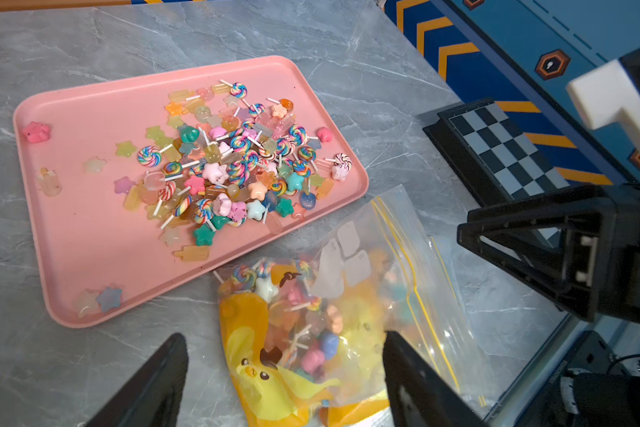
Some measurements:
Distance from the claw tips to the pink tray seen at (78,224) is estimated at 27.5 centimetres.
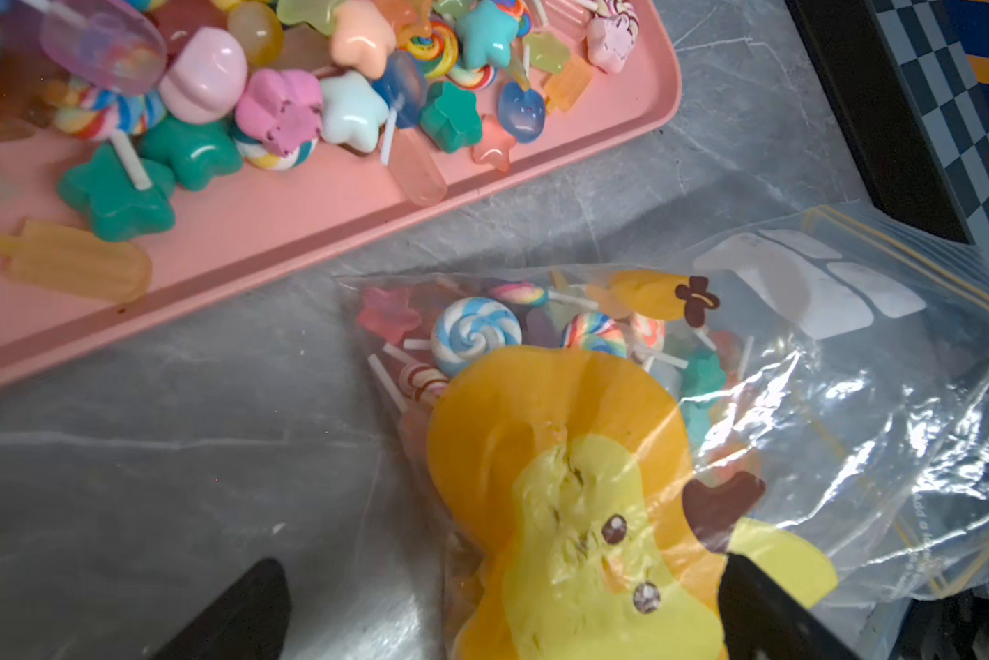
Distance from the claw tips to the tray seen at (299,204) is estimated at 11.6 centimetres.
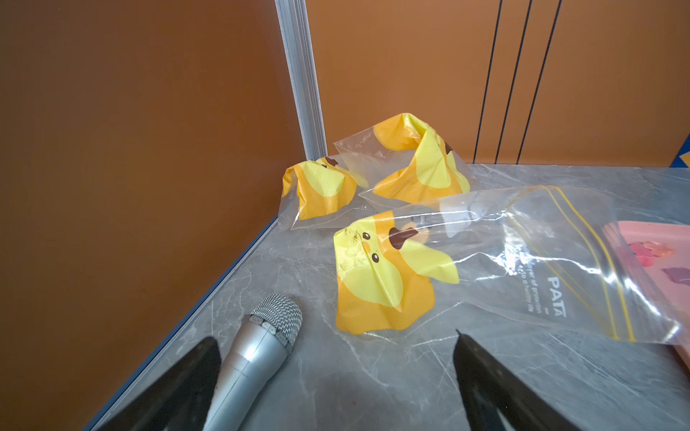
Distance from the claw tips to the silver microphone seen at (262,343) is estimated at 10.9 centimetres.
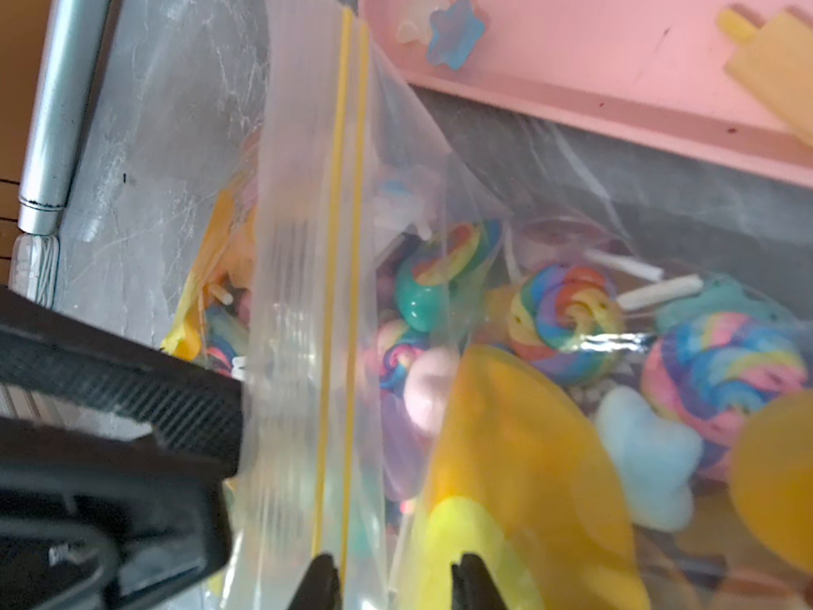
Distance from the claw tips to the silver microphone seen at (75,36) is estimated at 41.9 centimetres.
